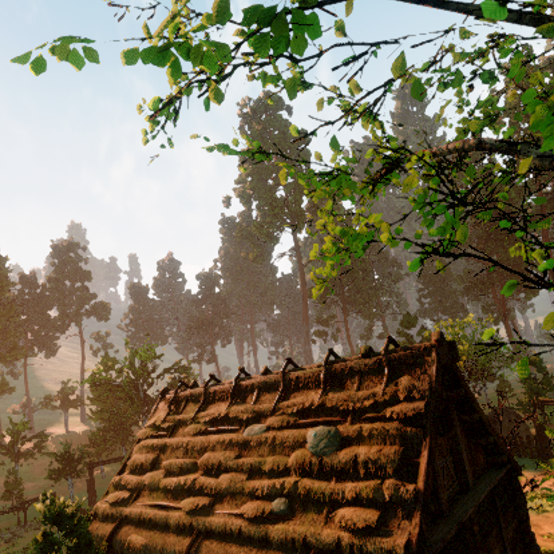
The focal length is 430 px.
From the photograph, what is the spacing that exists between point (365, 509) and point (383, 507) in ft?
1.22

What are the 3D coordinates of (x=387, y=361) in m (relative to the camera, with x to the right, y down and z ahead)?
(3.01, 2.38, 11.63)

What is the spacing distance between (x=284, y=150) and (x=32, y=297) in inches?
1836

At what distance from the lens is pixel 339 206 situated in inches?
2890

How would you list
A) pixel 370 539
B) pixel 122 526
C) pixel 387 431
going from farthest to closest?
pixel 122 526
pixel 387 431
pixel 370 539

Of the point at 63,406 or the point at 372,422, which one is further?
the point at 63,406

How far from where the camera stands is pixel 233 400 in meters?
15.0

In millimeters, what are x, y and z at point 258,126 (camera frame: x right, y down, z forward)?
(-3002, -23828, 71833)

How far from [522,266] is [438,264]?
198 ft

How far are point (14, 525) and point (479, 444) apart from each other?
3233 cm

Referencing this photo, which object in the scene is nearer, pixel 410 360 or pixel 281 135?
pixel 410 360

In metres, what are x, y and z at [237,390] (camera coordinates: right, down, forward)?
(-1.43, 4.15, 15.09)

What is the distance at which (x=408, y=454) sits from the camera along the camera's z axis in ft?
30.5

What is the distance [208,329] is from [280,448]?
194 feet

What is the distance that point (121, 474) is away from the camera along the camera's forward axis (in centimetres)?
1590

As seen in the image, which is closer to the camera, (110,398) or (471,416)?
(471,416)

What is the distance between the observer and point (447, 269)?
232ft

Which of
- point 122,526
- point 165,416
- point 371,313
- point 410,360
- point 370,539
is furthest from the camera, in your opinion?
point 371,313

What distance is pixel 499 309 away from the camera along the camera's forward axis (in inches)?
2440

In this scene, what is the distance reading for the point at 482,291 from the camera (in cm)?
6241

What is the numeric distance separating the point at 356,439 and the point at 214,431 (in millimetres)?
5772

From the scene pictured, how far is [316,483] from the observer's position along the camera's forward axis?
9946 mm

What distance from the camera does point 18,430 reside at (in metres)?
39.6
